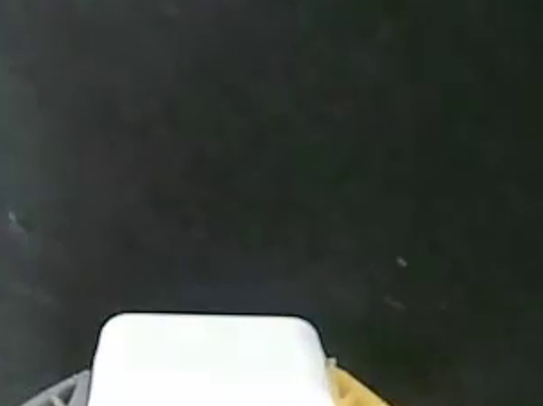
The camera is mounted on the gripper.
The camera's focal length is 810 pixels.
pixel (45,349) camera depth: 0.117 meters
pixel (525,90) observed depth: 0.117 meters
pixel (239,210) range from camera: 0.116 meters
